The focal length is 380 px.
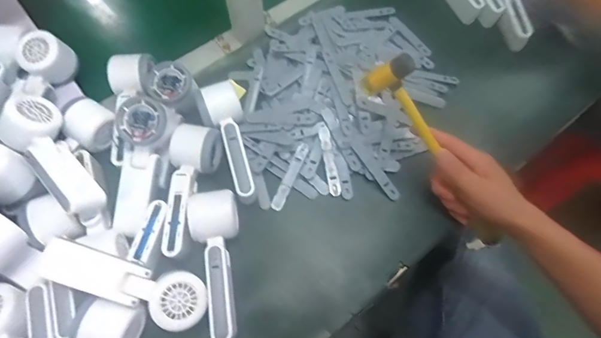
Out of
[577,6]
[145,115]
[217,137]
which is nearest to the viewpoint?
[145,115]

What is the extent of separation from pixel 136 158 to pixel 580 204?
1172mm

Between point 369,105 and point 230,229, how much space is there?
0.804ft

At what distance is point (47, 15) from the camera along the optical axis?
33.64 inches

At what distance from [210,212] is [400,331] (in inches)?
20.95

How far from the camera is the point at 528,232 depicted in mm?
437

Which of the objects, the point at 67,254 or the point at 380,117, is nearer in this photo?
the point at 67,254

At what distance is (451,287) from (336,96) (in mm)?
382

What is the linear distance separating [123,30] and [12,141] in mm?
564

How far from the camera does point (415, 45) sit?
24.08 inches

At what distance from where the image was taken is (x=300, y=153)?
0.51 meters

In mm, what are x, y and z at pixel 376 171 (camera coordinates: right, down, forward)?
(100, 3, 504)

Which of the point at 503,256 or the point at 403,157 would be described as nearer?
the point at 403,157

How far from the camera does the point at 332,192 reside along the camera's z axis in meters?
0.50

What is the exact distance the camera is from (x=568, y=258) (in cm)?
43.1

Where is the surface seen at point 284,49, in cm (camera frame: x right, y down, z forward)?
(-2.4, -17.5, 56.1)

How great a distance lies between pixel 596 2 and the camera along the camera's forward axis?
0.56 metres

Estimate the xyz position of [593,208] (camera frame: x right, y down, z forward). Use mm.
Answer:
(819, 110, 1073)

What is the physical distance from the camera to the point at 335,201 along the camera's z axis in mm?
500

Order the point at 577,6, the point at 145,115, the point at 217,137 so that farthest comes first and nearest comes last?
the point at 577,6 > the point at 217,137 > the point at 145,115

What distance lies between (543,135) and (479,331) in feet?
1.35

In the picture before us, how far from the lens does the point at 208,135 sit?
19.11 inches

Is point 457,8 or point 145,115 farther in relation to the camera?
point 457,8
